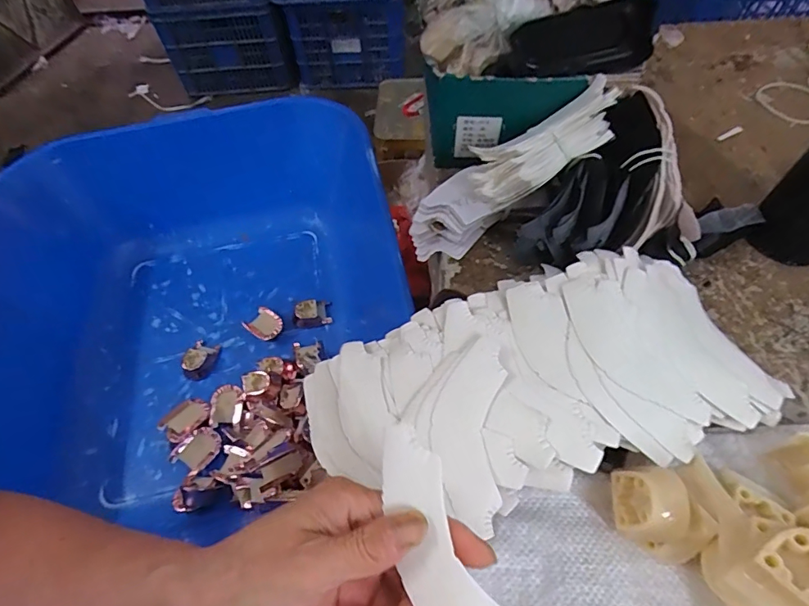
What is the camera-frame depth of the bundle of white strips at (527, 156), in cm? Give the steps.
Edge pixels: (415, 248), (617, 89)
True size across the view ≈ 21.5 cm
Size in pixels = √((617 − 415)² + (248 − 89)²) = 257 px
Focal length ≈ 460 px
Distance = focal length × true size ÷ size in pixels = 460 × 21.5 ÷ 257 = 38.5 cm
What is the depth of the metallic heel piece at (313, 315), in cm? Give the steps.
Edge pixels: (293, 318), (331, 318)
True size across the view ≈ 5.4 cm
Size in pixels = 331 − 293 = 38 px
Distance = focal length × true size ÷ size in pixels = 460 × 5.4 ÷ 38 = 65.4 cm
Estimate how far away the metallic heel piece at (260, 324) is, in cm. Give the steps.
Edge pixels: (258, 309), (281, 332)
True size across the view ≈ 4.5 cm
Size in pixels = √((281 − 258)² + (332 − 309)²) = 33 px
Distance = focal length × true size ÷ size in pixels = 460 × 4.5 ÷ 33 = 62.7 cm
